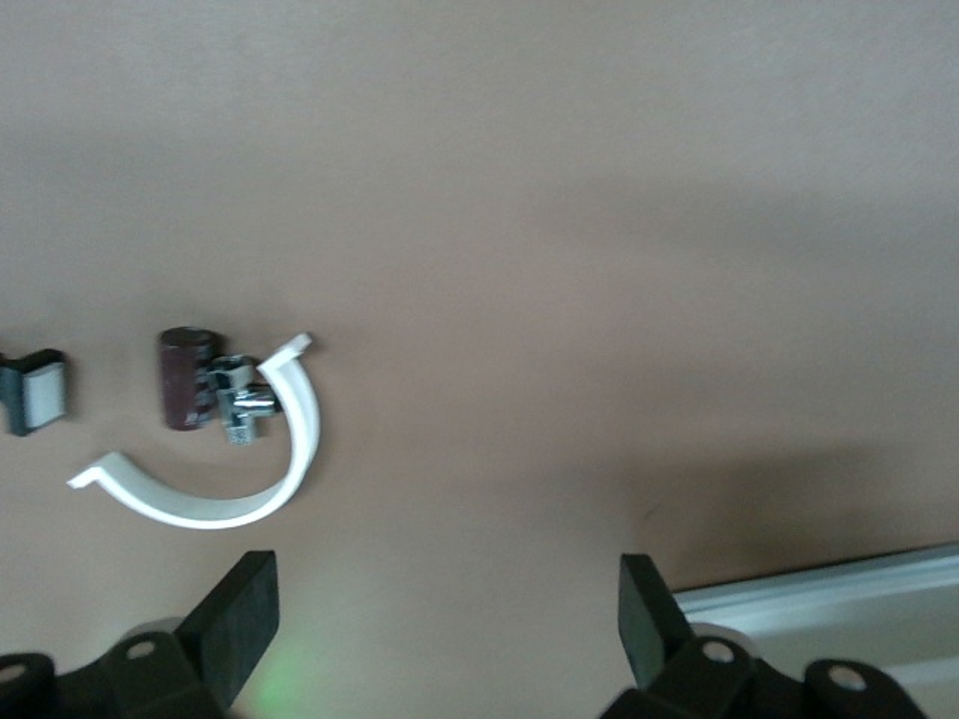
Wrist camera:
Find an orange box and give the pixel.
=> not in frame
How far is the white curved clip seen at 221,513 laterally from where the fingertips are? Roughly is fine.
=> 177 millimetres left
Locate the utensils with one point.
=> can't see any utensils
